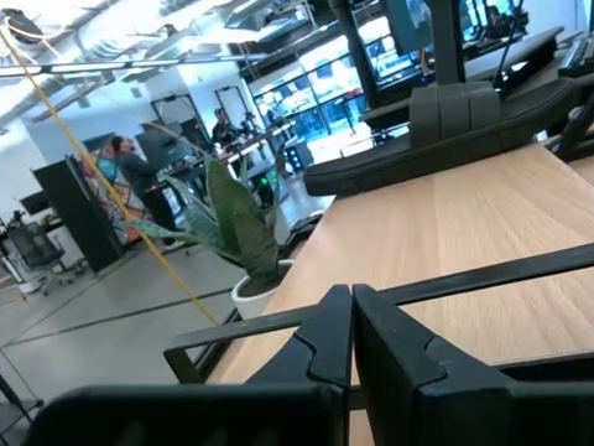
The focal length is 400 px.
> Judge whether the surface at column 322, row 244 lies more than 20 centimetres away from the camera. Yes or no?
yes
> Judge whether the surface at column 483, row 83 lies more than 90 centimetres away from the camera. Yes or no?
no
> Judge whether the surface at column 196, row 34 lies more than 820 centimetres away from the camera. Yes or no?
no
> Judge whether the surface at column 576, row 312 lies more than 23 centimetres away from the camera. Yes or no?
no
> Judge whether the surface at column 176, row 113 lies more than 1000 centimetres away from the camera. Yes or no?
no
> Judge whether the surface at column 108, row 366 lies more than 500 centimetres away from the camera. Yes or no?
no
